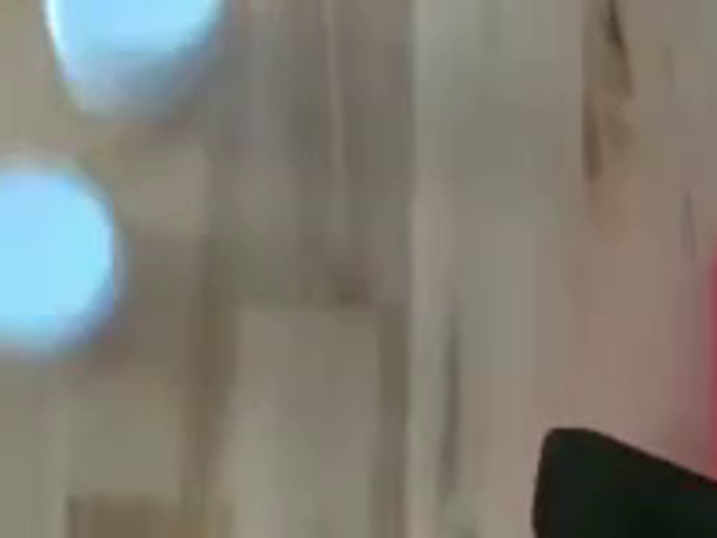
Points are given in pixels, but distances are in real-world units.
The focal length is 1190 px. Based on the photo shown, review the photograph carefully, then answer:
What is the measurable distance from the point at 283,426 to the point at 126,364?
44mm

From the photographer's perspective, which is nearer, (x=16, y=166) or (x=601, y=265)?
(x=16, y=166)

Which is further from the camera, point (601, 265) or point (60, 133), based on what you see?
point (601, 265)

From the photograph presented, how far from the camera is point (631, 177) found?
33.5 centimetres

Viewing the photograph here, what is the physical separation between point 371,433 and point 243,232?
0.203ft

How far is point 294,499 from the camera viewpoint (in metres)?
0.312

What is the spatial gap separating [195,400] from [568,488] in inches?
8.18

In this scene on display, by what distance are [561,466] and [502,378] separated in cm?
21.3

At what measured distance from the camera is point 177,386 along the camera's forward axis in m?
0.308

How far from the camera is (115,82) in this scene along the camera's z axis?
26.3 cm

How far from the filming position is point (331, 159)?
1.051ft

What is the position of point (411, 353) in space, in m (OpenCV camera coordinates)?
(0.012, 0.022, 0.321)

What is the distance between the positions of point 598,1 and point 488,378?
0.341 ft

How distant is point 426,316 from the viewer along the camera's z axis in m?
0.322

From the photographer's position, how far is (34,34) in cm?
30.7

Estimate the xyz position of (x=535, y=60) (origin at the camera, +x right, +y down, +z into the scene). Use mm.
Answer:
(44, -55, 333)

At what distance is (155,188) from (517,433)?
4.46 inches

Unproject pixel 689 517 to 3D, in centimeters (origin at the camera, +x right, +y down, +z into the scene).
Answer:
(2.3, 1.8, 9.5)

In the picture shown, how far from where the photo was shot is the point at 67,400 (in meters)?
0.302

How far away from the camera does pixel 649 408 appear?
332 mm
